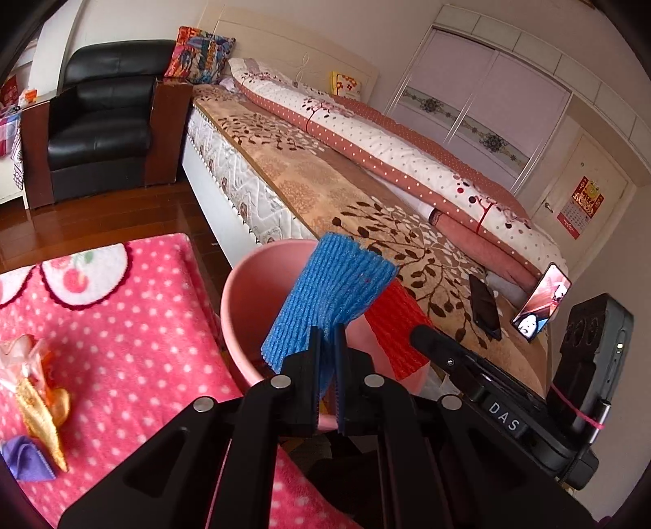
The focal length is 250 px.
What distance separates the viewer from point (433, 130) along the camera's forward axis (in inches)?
87.72

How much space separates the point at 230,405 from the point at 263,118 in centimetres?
91.3

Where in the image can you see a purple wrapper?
[25,462]

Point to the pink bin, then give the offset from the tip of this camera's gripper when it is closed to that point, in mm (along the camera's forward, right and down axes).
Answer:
(240,293), offset (93, -79, -11)

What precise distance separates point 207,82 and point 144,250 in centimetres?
149.7

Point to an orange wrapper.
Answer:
[41,411]

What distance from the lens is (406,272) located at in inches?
15.17

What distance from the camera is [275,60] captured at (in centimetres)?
131.0

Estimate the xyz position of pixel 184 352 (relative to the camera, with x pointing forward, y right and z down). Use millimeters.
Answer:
(176, -118, 70)

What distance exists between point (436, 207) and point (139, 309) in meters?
0.58

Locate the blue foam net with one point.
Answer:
(332, 297)

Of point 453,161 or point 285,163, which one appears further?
point 453,161

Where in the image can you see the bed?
(326,179)

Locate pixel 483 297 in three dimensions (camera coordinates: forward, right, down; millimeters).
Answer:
(410, 301, 56)

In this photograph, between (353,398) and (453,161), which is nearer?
(353,398)

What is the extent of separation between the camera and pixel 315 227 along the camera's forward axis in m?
0.43

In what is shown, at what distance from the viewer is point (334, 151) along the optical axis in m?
0.69

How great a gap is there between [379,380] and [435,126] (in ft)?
9.44

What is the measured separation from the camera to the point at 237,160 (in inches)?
24.03

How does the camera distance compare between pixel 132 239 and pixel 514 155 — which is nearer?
pixel 132 239

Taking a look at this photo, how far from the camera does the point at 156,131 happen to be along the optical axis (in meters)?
0.81

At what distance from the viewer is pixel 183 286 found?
0.21 m

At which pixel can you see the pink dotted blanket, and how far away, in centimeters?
(122, 318), 16.8 centimeters
